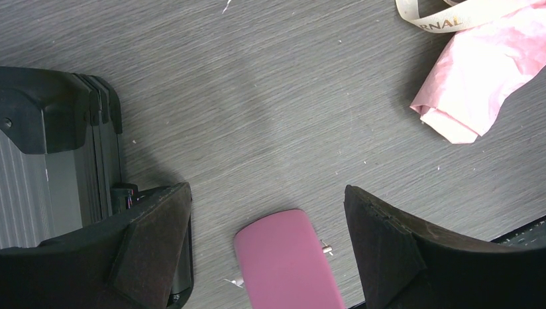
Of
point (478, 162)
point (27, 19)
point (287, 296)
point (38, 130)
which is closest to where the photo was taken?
point (38, 130)

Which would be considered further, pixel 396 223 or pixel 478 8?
pixel 478 8

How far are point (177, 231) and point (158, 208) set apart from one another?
26 millimetres

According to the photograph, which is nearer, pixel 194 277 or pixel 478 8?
pixel 478 8

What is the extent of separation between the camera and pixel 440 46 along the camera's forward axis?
1.008 feet

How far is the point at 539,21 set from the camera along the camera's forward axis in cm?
25.3

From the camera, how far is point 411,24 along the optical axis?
29.7 centimetres

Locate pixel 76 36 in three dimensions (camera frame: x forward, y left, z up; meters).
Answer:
(0.248, 0.173, 0.104)

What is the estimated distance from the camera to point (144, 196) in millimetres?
252

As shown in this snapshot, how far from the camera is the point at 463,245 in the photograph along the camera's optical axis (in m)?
0.070

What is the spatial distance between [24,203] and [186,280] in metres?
0.171

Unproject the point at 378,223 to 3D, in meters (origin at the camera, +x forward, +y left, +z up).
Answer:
(0.101, -0.037, -0.024)

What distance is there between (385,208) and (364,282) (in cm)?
3.6

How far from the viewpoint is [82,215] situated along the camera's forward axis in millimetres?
186

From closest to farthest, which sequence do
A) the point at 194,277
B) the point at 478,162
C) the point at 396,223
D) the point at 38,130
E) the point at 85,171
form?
the point at 396,223, the point at 38,130, the point at 85,171, the point at 194,277, the point at 478,162

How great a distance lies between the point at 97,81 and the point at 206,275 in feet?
0.732

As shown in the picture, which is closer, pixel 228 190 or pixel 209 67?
pixel 209 67

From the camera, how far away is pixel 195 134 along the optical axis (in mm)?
283

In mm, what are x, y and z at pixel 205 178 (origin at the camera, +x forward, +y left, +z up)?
(294, 70, -24)

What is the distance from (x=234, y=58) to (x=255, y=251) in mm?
183

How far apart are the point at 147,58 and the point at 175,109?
2.03 inches

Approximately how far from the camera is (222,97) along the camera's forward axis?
28.0 centimetres

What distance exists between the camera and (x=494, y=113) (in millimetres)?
301
